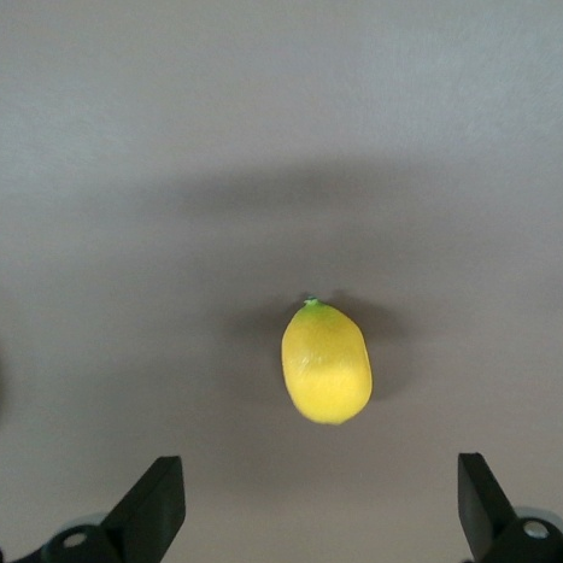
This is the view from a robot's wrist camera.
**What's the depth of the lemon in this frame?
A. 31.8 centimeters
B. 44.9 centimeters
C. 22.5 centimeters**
A.

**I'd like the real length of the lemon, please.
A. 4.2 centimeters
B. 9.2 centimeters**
B.

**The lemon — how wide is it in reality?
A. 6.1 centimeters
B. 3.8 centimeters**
A.

